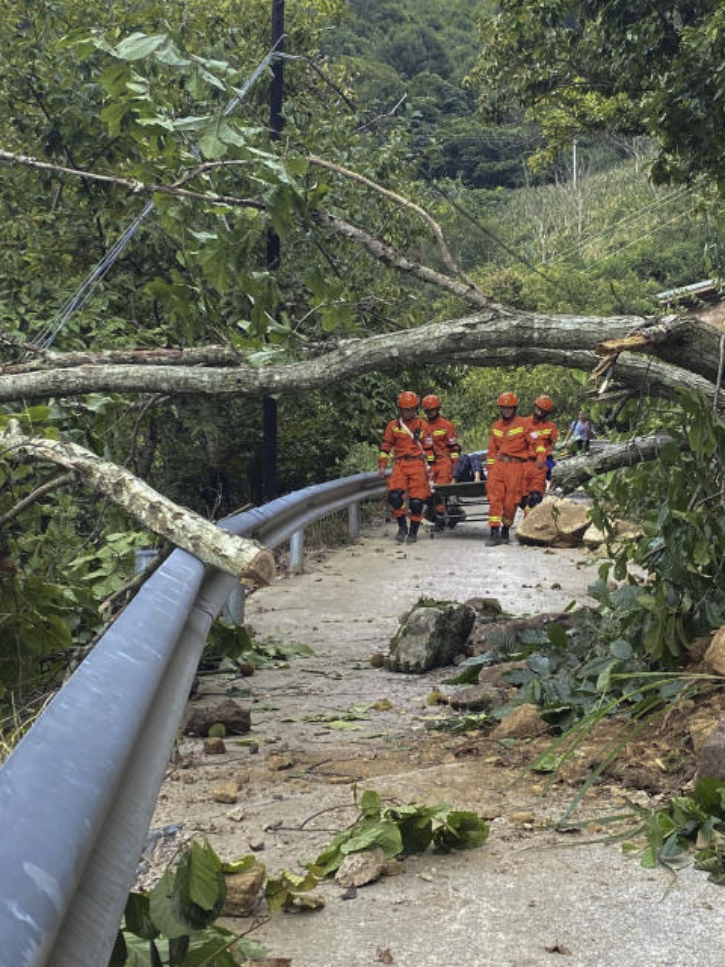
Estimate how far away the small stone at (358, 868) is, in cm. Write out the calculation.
Edge pixels: (334, 875), (388, 862)
Physical size ≈ 14.5 cm
Size in the image = √((388 − 334)² + (875 − 862)²) = 56 px
Focal length ≈ 1230 px
Distance from the camera = focal length × physical size / size in the image = 1230 × 14.5 / 56 = 318.5 cm
